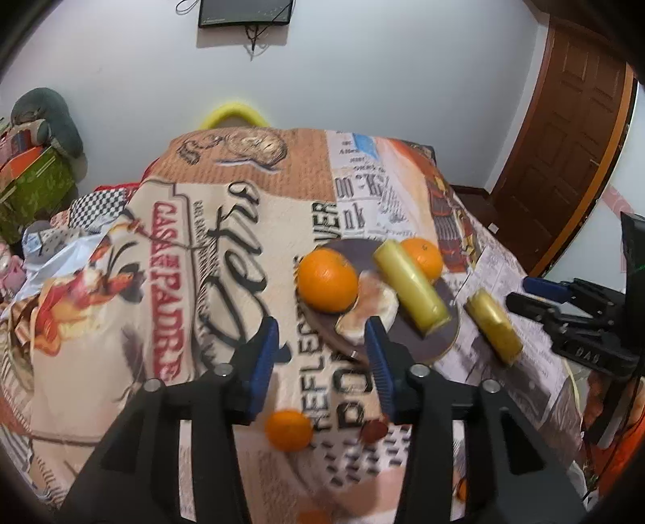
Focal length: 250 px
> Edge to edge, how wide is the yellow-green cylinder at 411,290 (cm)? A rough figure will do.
4 cm
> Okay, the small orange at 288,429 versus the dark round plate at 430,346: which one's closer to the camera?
The small orange
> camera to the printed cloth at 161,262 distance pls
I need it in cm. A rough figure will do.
24 cm
